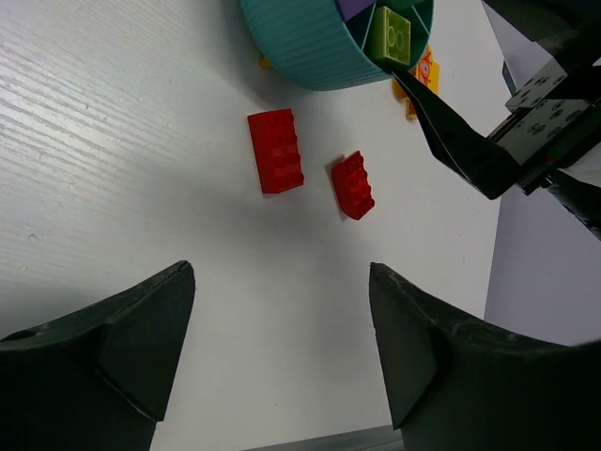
Does the small green brick at pixel (389, 47) appear on the right-hand side relative to the gripper? True or false? True.
how far forward along the gripper's pointing direction is the small green brick at pixel (389, 47) relative to the finger tips
No need to be exact. 18 cm.
Distance the end effector must still advance to draw even with the round teal divided bowl at pixel (303, 37)? No need to be exact. 17 cm.
how much to nudge the hand left or right for the round teal divided bowl at pixel (303, 37)
No need to be exact. 1 cm to the right.
